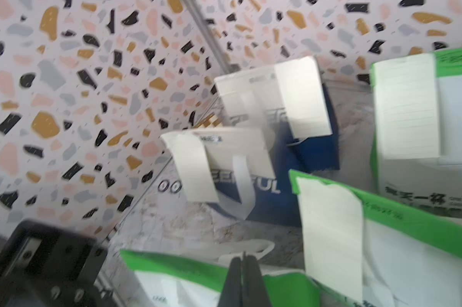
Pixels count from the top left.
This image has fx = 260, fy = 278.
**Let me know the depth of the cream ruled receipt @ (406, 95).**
Around 35.0 centimetres.

